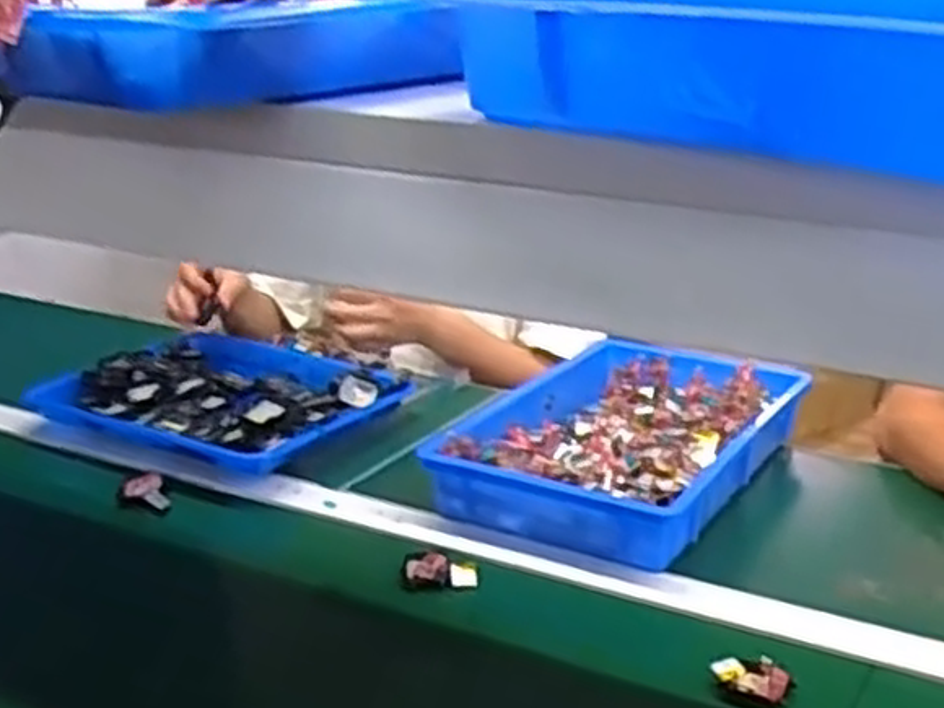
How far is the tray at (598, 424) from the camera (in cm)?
108.4
